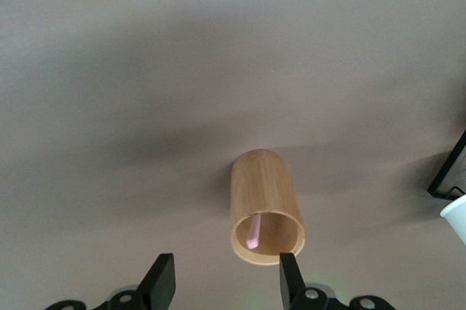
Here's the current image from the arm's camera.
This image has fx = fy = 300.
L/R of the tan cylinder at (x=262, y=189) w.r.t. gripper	Right.
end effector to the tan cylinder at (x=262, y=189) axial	16.0 cm.
